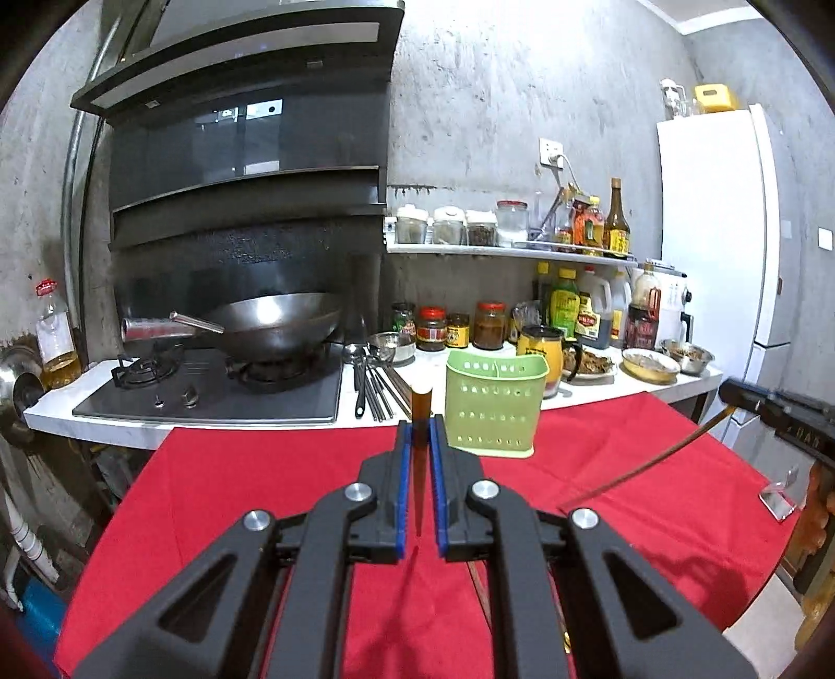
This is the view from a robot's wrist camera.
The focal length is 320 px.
Q1. Give your best guess for how wide the green slotted holder at pixel (493, 413) is. Answer in a sentence.
A1. From the image, the width of the green slotted holder at pixel (493, 413) is estimated at 0.133 meters.

Q2. What's the distance between the green slotted holder at pixel (493, 413) and the red cloth at pixel (235, 486)? Answer in a sentence.
A2. Measured point to point, the green slotted holder at pixel (493, 413) and the red cloth at pixel (235, 486) are 0.366 meters apart.

